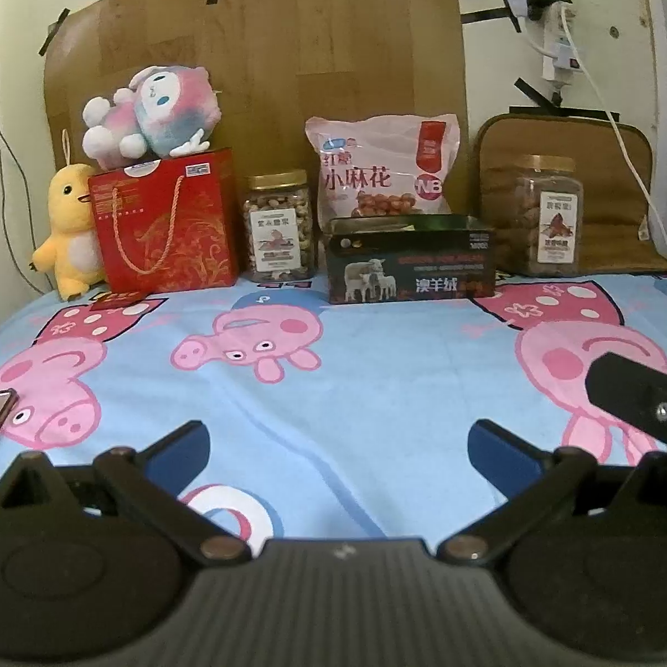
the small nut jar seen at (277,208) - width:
0.09 metres
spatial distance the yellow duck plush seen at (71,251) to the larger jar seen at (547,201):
0.71 metres
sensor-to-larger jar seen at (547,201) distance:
0.49 metres
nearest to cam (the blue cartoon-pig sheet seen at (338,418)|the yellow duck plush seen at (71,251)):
the blue cartoon-pig sheet
